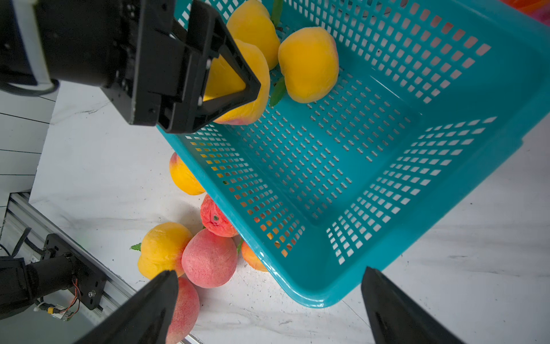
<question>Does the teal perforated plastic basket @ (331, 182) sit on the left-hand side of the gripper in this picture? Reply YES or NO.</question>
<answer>NO.</answer>
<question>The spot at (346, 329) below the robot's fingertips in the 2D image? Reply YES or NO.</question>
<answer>YES.</answer>
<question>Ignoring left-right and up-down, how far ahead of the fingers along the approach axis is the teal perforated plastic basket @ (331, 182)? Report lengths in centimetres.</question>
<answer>17.0</answer>
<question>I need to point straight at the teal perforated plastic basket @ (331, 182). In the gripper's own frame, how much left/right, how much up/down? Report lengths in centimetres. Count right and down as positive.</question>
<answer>8.4, 4.2</answer>
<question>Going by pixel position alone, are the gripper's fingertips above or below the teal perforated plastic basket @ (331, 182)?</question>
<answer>Below.</answer>
